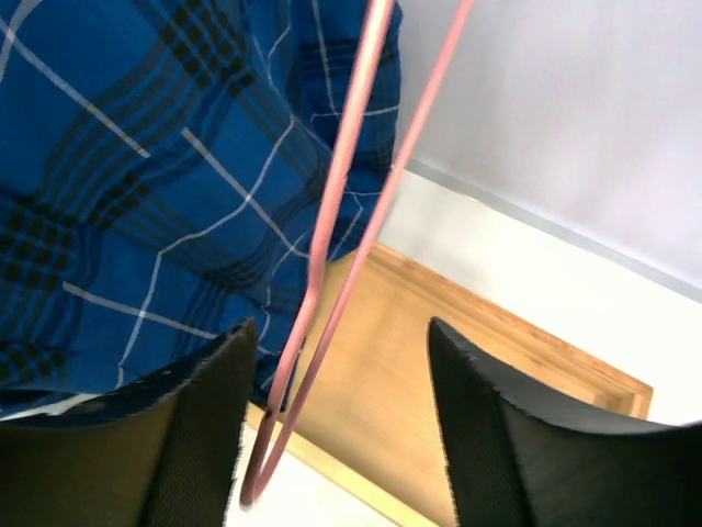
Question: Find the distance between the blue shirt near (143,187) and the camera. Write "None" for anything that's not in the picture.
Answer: 217 mm

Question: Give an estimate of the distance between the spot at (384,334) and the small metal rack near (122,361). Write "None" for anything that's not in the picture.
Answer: None

